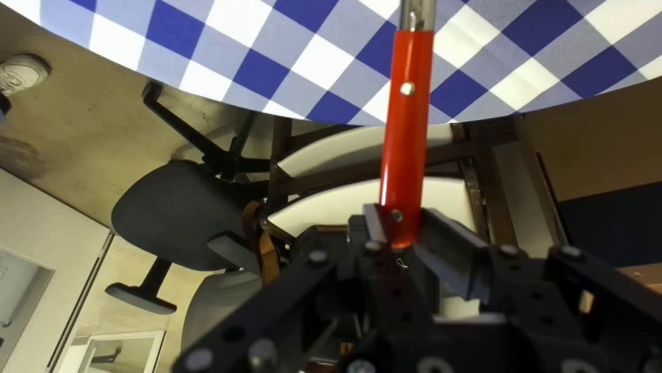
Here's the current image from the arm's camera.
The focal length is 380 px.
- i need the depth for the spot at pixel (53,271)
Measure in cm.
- roughly 201.4 cm
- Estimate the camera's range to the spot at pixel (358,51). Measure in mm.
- roughly 334 mm
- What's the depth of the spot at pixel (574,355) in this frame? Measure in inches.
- roughly 2.9 in
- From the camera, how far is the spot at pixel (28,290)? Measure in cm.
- roughly 201.5 cm
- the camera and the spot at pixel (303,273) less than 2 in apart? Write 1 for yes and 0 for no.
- 0
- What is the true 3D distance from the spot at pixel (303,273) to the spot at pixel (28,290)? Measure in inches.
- roughly 99.9 in
